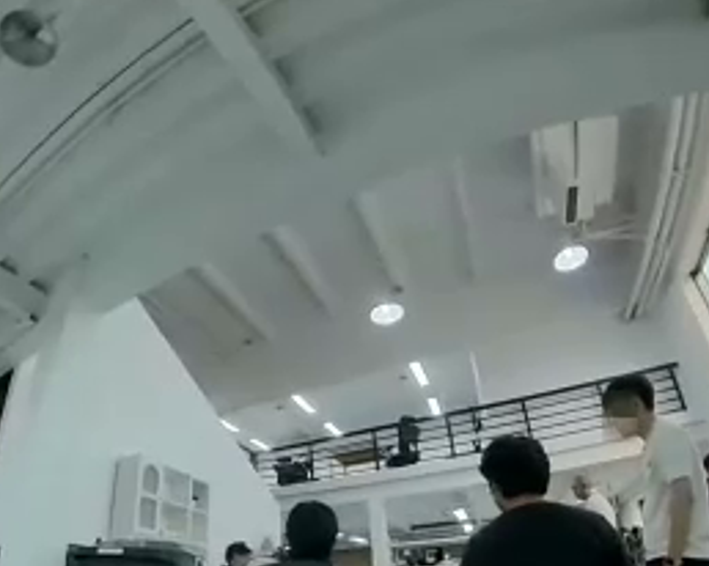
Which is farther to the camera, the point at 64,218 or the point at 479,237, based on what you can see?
the point at 479,237

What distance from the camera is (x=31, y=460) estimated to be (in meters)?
1.333

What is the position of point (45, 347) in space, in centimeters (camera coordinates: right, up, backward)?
(-159.3, -24.1, -177.4)

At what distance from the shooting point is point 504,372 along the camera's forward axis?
21.494ft

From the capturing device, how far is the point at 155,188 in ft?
6.045

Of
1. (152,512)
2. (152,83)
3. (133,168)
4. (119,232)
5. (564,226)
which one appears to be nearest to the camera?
(152,83)

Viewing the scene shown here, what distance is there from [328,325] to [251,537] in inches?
155.71

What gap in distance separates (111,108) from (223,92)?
0.452 metres

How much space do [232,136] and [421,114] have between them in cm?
75.2

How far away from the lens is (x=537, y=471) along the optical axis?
1181 millimetres

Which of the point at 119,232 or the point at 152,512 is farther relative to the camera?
the point at 152,512

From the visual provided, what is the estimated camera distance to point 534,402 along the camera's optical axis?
6.081 meters

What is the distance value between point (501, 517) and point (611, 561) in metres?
0.340

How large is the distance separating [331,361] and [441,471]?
2535mm

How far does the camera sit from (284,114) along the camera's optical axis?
5.126 feet

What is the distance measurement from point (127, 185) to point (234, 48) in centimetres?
84.6

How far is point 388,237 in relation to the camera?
6.020m

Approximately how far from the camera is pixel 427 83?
65.86 inches

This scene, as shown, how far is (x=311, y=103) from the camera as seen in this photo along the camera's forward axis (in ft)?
5.627

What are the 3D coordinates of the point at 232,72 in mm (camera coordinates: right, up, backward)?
(-420, 820, -1560)

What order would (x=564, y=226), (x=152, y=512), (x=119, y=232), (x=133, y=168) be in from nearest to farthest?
(x=133, y=168)
(x=119, y=232)
(x=152, y=512)
(x=564, y=226)

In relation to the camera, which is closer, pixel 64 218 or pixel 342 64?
pixel 342 64

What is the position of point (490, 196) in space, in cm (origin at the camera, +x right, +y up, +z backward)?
(172.6, 113.4, -559.1)
